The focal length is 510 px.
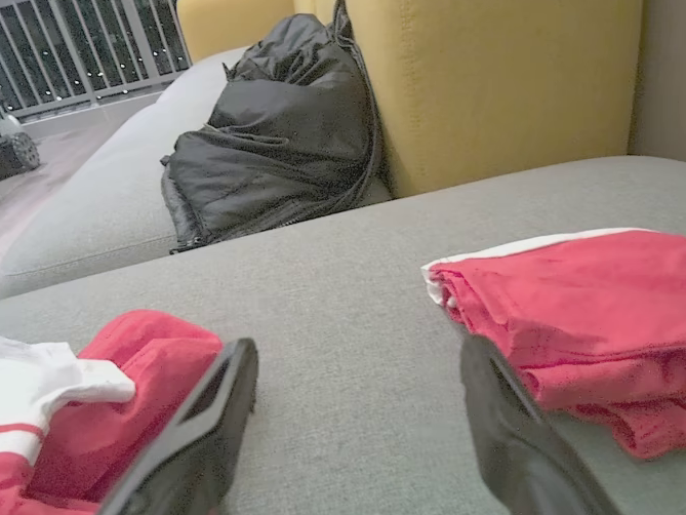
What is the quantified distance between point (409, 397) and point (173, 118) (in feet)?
3.417

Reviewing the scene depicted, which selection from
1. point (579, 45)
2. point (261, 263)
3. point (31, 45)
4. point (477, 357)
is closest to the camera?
point (477, 357)

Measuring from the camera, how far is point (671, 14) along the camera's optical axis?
54.5 centimetres

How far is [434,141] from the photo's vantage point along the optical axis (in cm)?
62.9

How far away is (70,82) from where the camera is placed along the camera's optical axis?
358.8 centimetres

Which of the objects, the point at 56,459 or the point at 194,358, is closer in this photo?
the point at 56,459

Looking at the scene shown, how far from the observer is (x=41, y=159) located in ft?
9.626

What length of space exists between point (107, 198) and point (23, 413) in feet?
1.928

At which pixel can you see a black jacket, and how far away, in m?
(277,145), 0.630 m

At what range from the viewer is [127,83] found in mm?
3641

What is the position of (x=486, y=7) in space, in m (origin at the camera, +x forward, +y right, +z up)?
(0.556, 0.156, 0.270)

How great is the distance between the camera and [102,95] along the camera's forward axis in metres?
3.638

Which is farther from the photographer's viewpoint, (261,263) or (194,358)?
(261,263)

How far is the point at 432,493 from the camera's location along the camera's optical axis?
0.713 feet

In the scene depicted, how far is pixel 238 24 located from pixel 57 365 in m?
2.660

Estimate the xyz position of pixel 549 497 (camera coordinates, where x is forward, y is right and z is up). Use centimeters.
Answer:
(7.0, 2.9, -3.3)

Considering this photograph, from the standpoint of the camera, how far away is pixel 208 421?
8.5 centimetres

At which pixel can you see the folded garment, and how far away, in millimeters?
[658, 329], 205 millimeters

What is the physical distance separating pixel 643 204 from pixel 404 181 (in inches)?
12.83
